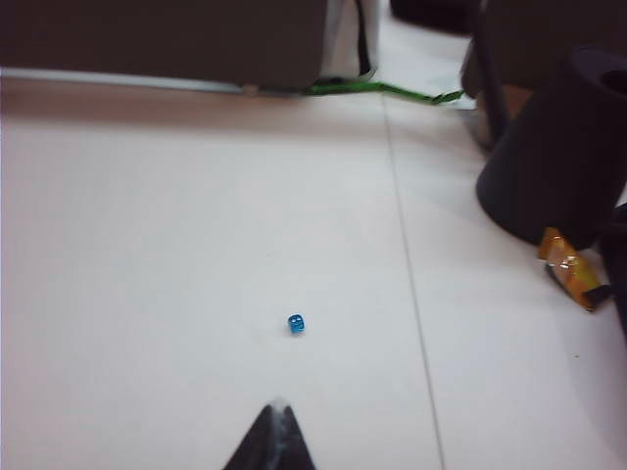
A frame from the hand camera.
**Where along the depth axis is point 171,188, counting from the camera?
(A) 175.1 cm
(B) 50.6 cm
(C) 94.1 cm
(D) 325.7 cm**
(B)

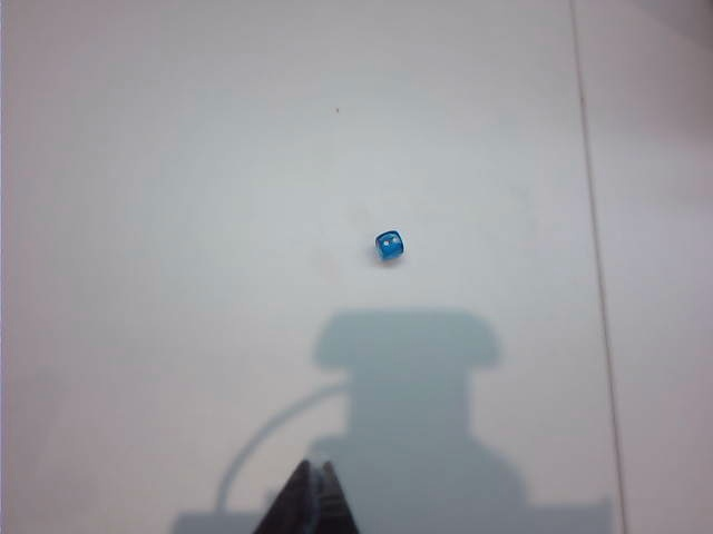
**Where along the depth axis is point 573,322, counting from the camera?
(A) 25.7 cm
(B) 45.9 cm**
(A)

